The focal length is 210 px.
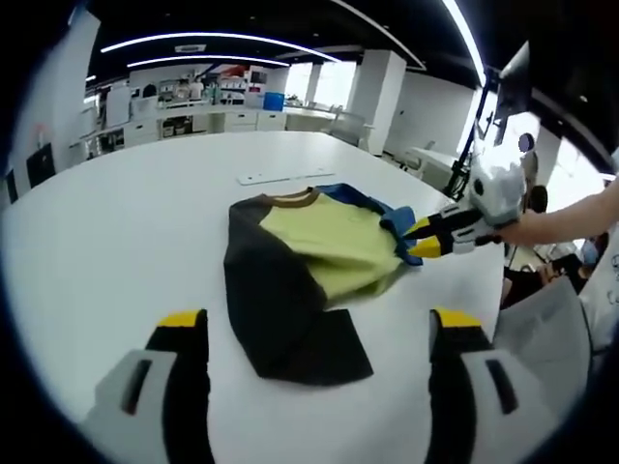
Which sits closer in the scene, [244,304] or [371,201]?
[244,304]

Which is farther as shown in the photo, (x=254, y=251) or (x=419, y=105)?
(x=419, y=105)

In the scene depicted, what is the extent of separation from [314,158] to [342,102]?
5341 millimetres

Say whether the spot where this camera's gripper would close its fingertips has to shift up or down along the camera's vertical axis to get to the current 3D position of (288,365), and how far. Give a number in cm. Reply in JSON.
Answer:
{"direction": "down", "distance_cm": 8.1}

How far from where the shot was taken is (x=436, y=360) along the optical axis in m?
0.065

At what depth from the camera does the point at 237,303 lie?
19.3 centimetres

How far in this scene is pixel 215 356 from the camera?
0.514 feet

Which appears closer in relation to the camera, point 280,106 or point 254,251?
point 254,251

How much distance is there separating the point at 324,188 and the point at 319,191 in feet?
0.091

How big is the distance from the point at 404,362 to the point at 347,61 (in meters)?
6.493

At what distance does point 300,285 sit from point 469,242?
0.226m

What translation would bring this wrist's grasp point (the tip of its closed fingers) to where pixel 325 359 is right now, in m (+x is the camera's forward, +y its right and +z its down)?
(0.050, 0.011, 0.083)

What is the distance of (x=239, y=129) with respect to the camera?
2060 mm

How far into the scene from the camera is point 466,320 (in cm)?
7.7

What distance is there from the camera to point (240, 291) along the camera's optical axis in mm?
202

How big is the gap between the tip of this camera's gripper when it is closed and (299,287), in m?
0.093

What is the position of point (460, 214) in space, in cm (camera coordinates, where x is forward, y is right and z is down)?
(24.0, 20.6, -1.8)

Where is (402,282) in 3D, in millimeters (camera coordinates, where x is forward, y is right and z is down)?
(300, 138, 91)

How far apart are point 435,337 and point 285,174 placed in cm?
51.7

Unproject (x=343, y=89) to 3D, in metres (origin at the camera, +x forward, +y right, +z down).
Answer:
(4.758, 0.744, -3.869)

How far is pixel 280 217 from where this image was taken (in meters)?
0.357

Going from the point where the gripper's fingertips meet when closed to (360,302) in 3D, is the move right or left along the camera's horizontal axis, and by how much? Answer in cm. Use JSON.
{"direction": "right", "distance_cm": 6.0}

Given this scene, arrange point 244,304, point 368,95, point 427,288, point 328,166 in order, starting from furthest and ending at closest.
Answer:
point 368,95 → point 328,166 → point 427,288 → point 244,304

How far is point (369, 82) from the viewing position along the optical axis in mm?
3500

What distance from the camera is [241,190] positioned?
1.373ft

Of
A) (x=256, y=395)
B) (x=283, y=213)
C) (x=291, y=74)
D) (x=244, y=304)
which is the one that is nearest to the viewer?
(x=256, y=395)

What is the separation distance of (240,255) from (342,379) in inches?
7.12
